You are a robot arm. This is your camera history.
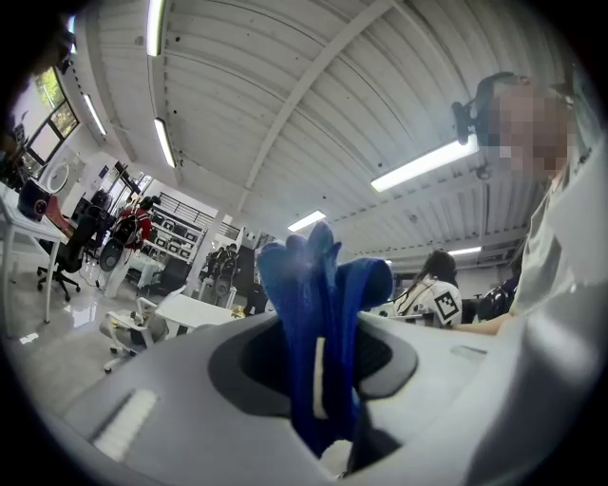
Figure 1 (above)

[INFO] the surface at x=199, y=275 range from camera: 3.4m
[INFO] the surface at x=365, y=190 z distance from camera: 2.2m
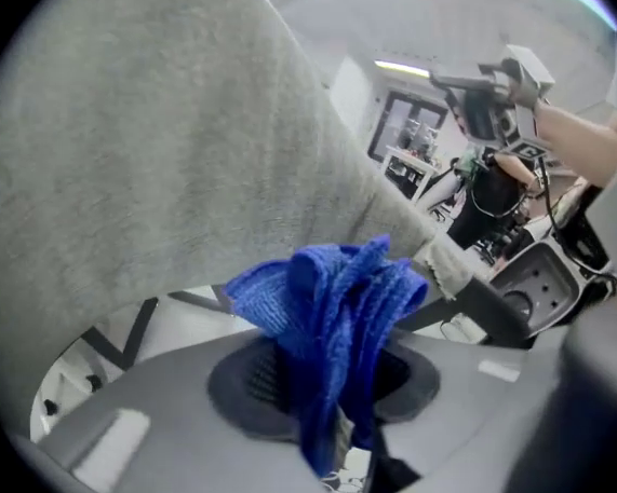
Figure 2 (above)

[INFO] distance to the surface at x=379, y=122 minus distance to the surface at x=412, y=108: 0.9m
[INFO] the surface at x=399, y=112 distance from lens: 3.7m
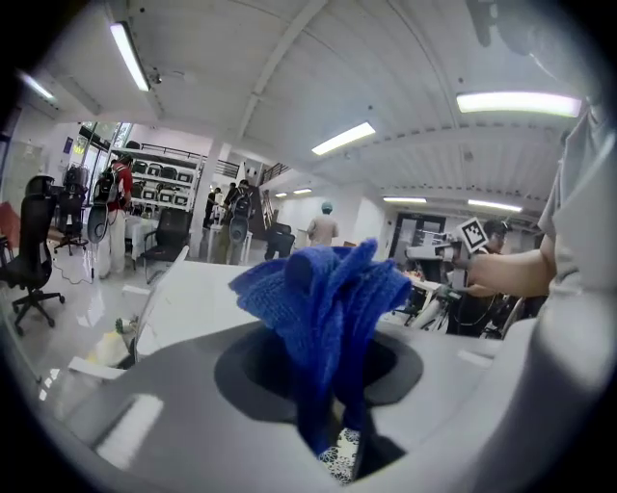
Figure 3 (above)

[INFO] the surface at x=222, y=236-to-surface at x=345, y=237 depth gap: 2.1m
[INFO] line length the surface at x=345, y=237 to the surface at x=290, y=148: 3.0m
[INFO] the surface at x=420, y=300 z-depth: 2.2m
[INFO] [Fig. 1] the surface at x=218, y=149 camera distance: 2.0m
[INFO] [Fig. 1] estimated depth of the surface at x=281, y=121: 1.3m
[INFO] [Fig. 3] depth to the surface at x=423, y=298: 2.1m
